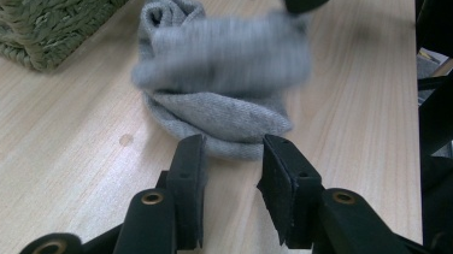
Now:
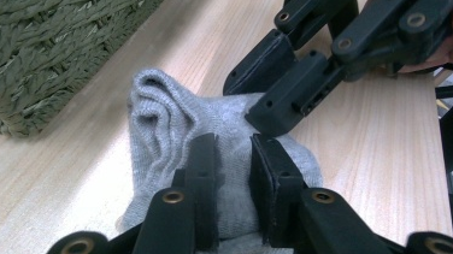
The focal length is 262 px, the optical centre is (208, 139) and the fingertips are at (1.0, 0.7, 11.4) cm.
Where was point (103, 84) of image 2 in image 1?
[109, 34]
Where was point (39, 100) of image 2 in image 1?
[55, 39]
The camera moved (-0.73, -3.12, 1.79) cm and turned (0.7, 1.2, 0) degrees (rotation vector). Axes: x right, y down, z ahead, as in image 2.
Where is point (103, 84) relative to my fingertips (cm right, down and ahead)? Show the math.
Match in image 1: (109, 34)
Lens distortion: small
Corrected for the turn = (109, 34) rotated by (-0.7, -1.2, 0) degrees = (103, 37)
Shift in y = 37 - 84 = -47 px
Pixels from centre = 37 - 139 = -102 px
Depth = (focal length · move down - pixels from centre · move ahead) / shift = (262 · (-3.12) - (-102) · 1.79) / (-47) = (-817.44 - (-182.58)) / (-47) = -634.86 / (-47) = 13.5 cm
Right of the camera = (x - centre x) · depth / focal length = (103 - 208) · 13.5 / 262 = -5.4 cm
Down from the camera = (y - centre y) · depth / focal length = (84 - 139) · 13.5 / 262 = -2.8 cm
Offset = (right, down, depth) - fingertips = (-5.4, -2.8, 13.5) - (1.0, 0.7, 11.4) = (-6.4, -3.5, 2.1) cm
Between the fingers? no
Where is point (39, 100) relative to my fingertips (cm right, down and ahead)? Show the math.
Match in image 1: (55, 39)
Lens distortion: small
Corrected for the turn = (55, 39) rotated by (-0.7, -1.2, 0) degrees = (48, 41)
Shift in y = 41 - 100 = -59 px
Pixels from centre = 41 - 139 = -98 px
Depth = (focal length · move down - pixels from centre · move ahead) / shift = (262 · (-3.12) - (-98) · 1.79) / (-59) = (-817.44 - (-175.42)) / (-59) = -642.02 / (-59) = 10.9 cm
Right of the camera = (x - centre x) · depth / focal length = (39 - 208) · 10.9 / 262 = -7.0 cm
Down from the camera = (y - centre y) · depth / focal length = (100 - 139) · 10.9 / 262 = -1.6 cm
Offset = (right, down, depth) - fingertips = (-7.0, -1.6, 10.9) - (1.0, 0.7, 11.4) = (-8.0, -2.3, -0.5) cm
Between the fingers? no
